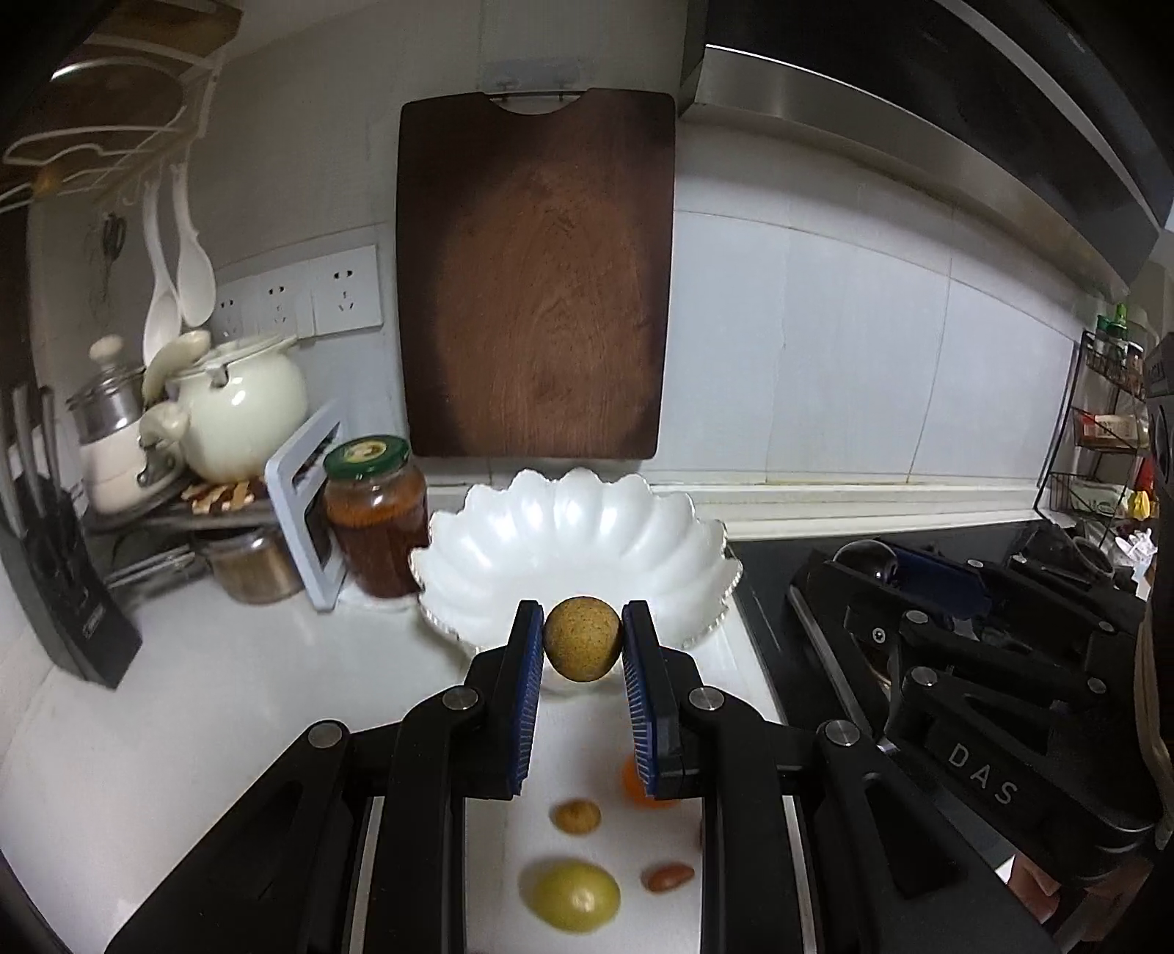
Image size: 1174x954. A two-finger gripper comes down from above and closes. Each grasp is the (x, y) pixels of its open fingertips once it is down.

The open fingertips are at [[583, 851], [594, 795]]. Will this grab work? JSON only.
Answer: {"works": true}

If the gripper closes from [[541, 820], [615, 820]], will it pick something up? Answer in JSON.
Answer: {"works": true}

